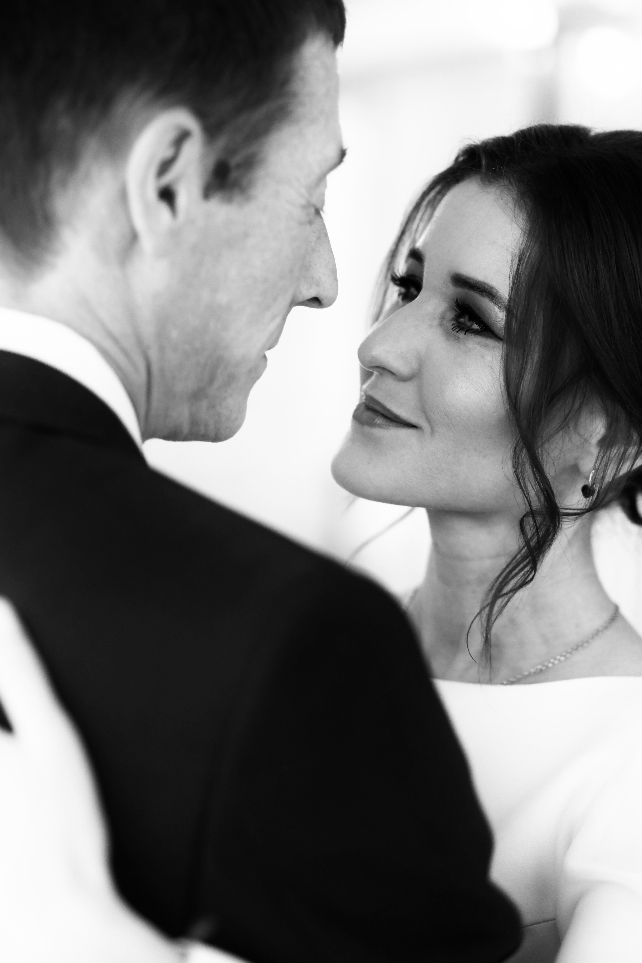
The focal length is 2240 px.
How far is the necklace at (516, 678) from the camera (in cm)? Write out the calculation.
Edge pixels: (404, 607), (615, 622)
True span ≈ 12.3 cm
Apparent span = √((615 − 404)² + (622 − 607)²) = 212 px
Depth = focal length × true span / apparent span = 2240 × 12.3 / 212 = 130.0 cm
